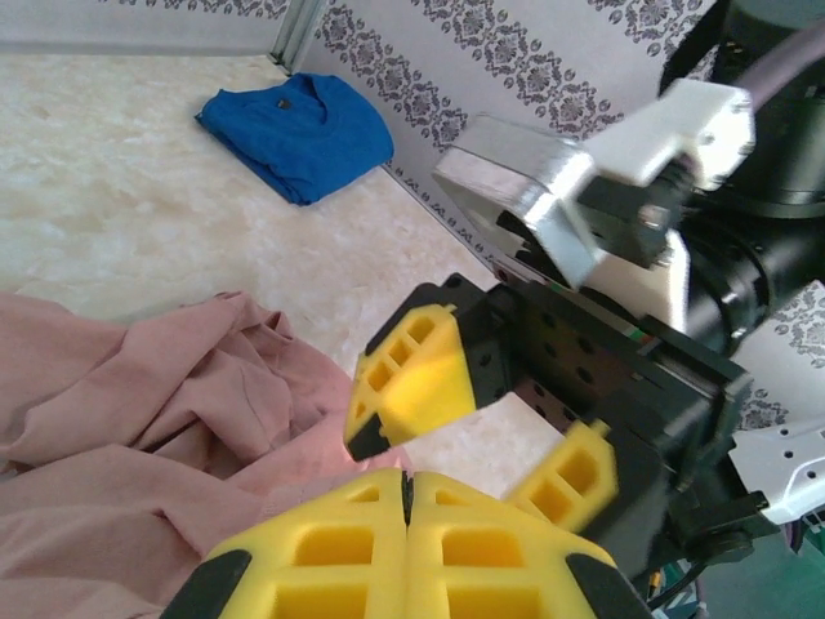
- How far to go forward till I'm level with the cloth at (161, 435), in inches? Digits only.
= 6.6
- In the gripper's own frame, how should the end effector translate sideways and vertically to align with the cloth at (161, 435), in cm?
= 14.7 left, 12.6 down
